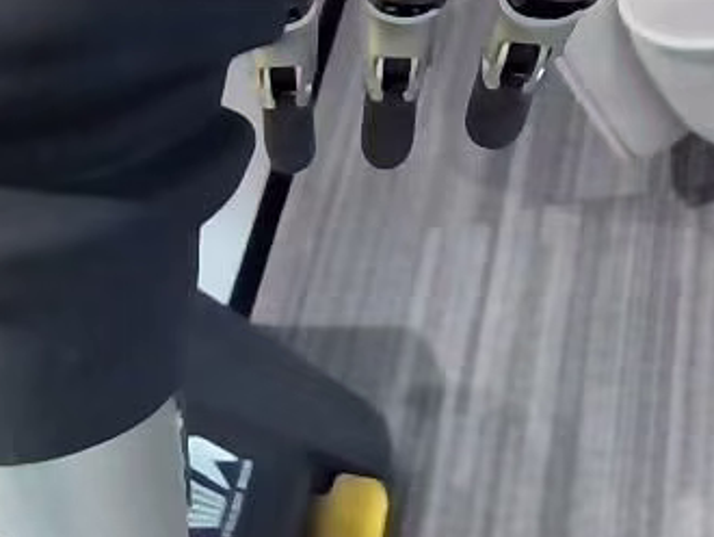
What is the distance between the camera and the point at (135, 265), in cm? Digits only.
5.6

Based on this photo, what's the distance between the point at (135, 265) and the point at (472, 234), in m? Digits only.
0.822

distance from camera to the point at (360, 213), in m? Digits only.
0.993

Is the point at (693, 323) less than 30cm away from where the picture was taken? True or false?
false

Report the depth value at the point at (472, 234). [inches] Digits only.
33.9

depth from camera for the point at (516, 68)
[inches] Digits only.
5.4

